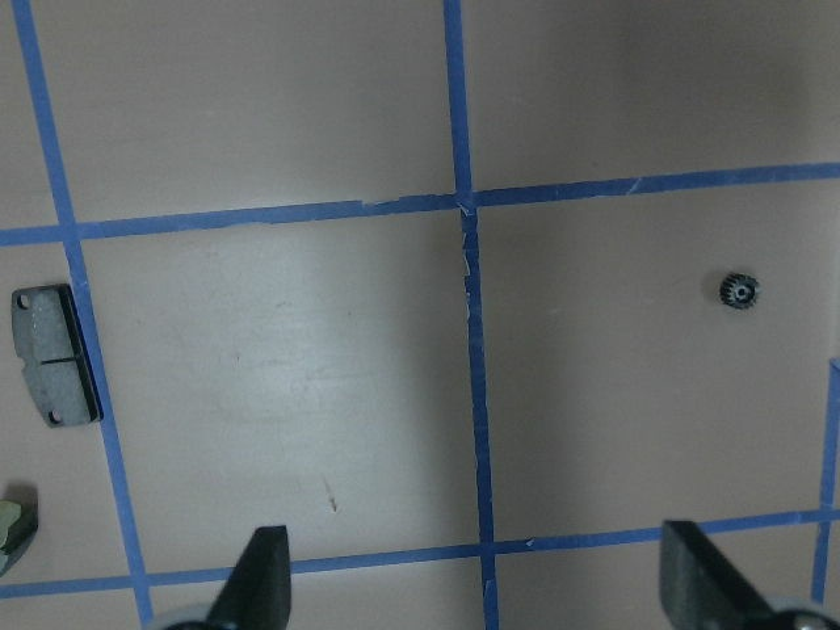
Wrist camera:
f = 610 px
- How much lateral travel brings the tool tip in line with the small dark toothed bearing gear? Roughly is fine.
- Roughly 19 centimeters to the right.
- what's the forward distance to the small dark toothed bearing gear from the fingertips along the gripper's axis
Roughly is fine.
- Estimated 23 centimeters.
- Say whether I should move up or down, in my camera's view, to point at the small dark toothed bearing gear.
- Up from the camera's view.
